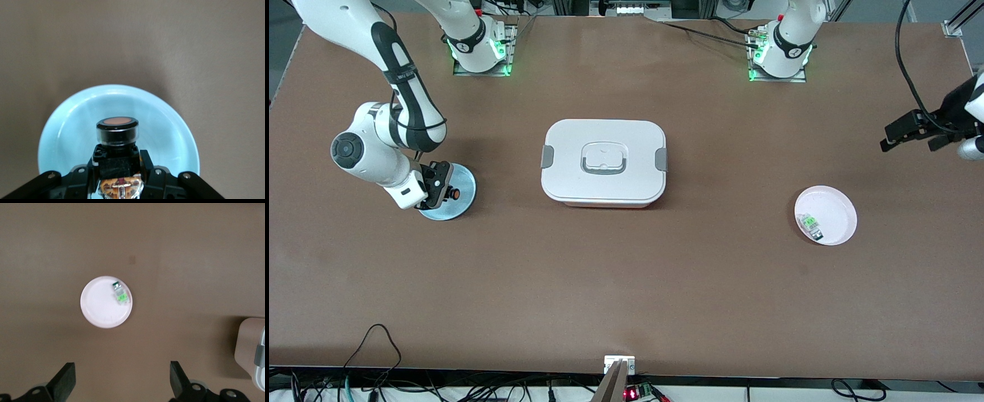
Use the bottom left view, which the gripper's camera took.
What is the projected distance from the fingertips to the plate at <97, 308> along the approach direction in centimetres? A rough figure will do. 43
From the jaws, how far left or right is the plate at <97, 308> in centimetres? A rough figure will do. left: 12
